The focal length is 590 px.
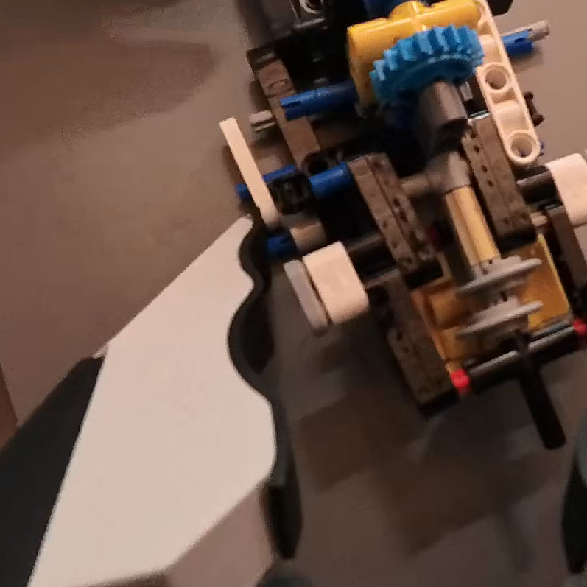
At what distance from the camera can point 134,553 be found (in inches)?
2.77

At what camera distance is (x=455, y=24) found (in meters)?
0.105

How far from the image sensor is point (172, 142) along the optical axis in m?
0.168

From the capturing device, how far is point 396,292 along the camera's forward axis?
115 mm

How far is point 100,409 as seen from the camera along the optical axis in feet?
0.294

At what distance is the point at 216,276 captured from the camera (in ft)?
0.371

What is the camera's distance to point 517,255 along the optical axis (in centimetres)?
11.9

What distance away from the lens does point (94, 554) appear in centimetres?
7.1
